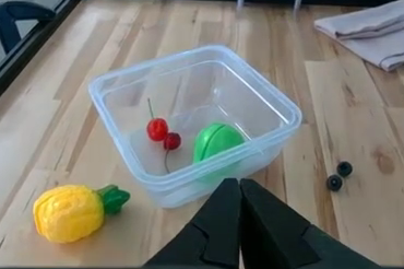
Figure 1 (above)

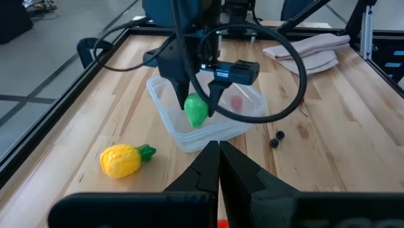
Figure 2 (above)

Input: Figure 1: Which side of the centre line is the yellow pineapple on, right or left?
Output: left
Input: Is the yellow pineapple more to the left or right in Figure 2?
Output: left
